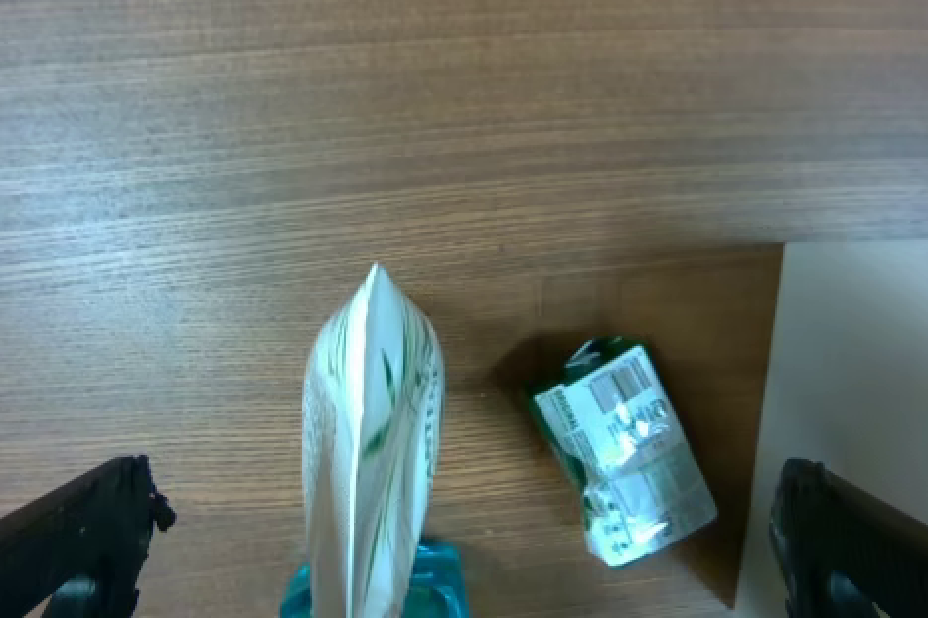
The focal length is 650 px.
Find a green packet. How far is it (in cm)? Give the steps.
Position in the image: (599, 408)
Edges: (574, 352), (661, 548)
Apparent size = √((661 − 574)² + (548 − 352)²) = 214 px
Actual size ≈ 9.1 cm
Depth = focal length × actual size / apparent size = 650 × 9.1 / 214 = 27.6 cm
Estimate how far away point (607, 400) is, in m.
0.271
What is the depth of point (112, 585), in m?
0.085
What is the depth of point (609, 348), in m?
0.283
